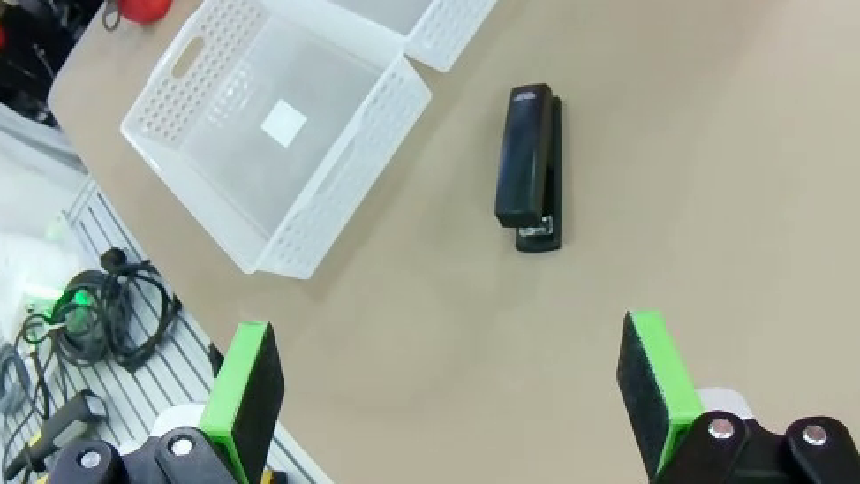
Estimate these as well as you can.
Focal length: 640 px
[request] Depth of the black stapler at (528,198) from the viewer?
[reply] about 40.9 centimetres
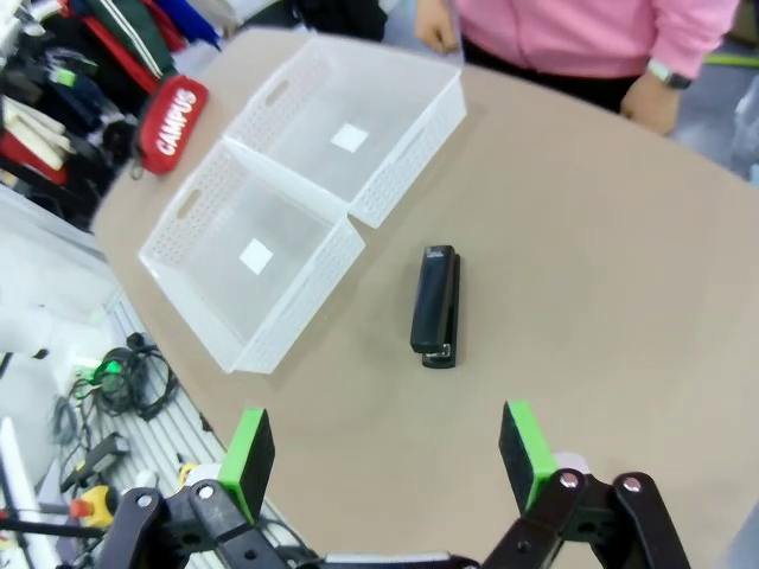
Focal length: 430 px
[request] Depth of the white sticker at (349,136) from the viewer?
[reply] about 57.3 centimetres
